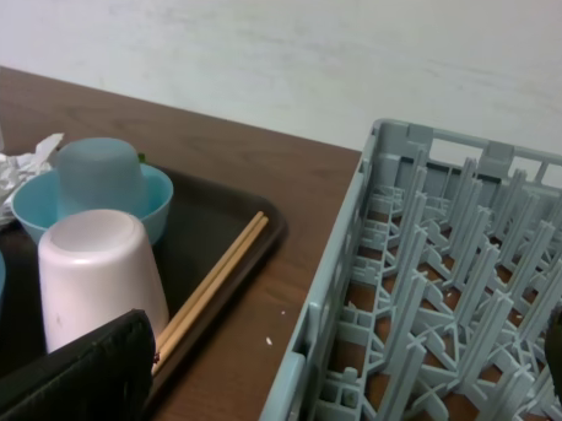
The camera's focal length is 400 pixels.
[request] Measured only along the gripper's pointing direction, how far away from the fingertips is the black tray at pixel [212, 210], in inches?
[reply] That'd be 11.8 in.
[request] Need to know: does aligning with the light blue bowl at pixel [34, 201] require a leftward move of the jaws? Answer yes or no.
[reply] yes
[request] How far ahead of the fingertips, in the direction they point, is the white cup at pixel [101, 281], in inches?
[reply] The white cup at pixel [101, 281] is 4.2 in ahead.
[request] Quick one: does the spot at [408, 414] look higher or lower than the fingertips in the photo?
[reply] The spot at [408, 414] is lower in the photo.
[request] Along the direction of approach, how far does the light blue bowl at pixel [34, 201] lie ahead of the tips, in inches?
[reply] 8.4 in.
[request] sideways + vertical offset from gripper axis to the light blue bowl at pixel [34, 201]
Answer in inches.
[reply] The alignment correction needed for the light blue bowl at pixel [34, 201] in the gripper's own frame is 9.7 in to the left and 2.5 in down.
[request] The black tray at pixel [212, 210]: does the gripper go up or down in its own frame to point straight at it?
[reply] To aim directly at the black tray at pixel [212, 210], the end effector must shift, in its own frame, down.
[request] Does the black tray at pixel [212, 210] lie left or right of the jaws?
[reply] Easy: left.
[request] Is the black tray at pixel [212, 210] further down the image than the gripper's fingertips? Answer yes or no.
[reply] No.
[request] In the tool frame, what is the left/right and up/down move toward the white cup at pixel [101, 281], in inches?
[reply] To line the gripper up with the white cup at pixel [101, 281] in its own frame, it should move 5.2 in to the left and 2.4 in down.
